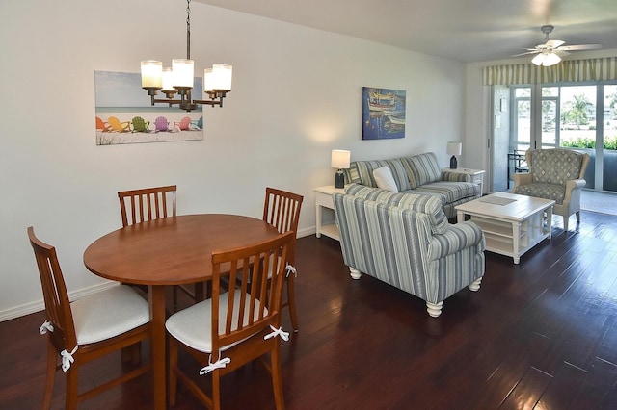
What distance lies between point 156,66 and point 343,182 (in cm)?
306

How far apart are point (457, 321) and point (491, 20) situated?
3234mm

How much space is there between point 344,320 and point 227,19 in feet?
9.83

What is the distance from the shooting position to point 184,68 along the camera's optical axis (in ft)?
7.01

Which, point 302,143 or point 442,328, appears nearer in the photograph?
point 442,328

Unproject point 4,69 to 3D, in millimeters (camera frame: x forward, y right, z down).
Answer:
(2738, -2091, -931)

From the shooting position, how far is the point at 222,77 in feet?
7.52

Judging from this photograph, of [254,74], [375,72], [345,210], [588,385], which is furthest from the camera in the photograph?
[375,72]

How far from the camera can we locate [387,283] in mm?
3434

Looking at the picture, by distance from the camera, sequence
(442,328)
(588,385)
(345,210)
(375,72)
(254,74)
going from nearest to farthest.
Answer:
1. (588,385)
2. (442,328)
3. (345,210)
4. (254,74)
5. (375,72)

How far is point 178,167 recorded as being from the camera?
370 centimetres

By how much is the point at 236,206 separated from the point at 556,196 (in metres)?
4.06

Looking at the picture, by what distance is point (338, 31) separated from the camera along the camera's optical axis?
479cm

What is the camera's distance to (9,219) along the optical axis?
2873mm

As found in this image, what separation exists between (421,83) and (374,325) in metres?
4.69

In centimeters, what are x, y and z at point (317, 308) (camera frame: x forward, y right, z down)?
(309, 7, 80)

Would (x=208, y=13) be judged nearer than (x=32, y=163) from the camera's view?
No

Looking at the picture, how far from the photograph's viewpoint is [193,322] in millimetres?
1902

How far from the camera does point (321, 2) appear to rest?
3602 mm

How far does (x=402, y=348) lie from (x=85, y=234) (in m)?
2.61

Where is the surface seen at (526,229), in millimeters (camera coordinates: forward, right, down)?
(4348, 2383, 268)

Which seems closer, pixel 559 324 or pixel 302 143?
pixel 559 324

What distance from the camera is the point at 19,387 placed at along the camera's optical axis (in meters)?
2.17
